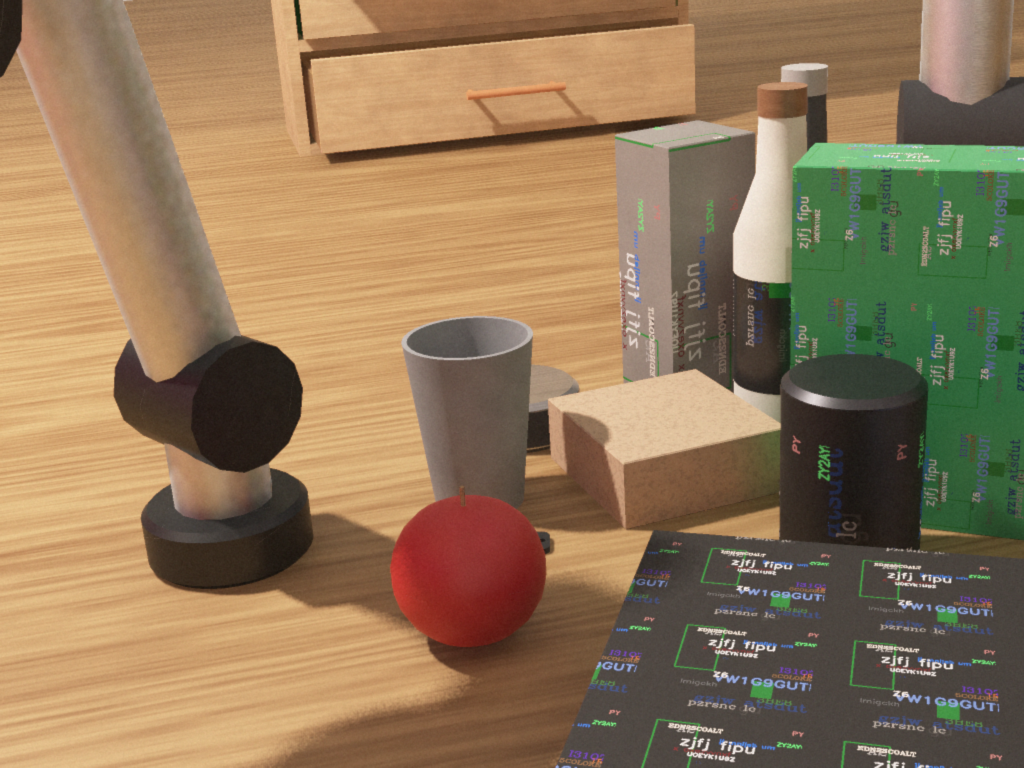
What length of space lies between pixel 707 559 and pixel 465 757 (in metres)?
0.15

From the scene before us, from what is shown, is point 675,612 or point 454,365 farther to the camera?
point 454,365

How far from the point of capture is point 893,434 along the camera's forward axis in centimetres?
67.0

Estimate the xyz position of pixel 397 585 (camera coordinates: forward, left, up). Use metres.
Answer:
(0.664, 0.056, -0.099)

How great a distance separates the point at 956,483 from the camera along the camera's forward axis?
0.75m

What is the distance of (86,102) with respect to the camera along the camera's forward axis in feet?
2.12

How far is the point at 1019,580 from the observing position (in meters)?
0.60

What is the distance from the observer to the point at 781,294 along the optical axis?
0.84 meters

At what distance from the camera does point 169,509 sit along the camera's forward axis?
2.535 ft

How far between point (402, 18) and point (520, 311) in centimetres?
82.4

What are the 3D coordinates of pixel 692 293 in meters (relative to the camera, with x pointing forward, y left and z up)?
(0.907, -0.121, 0.061)

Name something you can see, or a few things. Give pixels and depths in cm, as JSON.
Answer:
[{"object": "cup", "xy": [472, 403], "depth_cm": 77.7}, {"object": "box", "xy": [665, 447], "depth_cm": 79.0}]

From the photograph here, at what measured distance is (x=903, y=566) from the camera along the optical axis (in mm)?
621

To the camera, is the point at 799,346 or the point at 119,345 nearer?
the point at 799,346

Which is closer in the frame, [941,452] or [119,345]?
[941,452]

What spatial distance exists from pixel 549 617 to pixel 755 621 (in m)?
0.15

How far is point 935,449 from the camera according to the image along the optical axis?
2.455 feet

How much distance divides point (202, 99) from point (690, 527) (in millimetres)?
1913
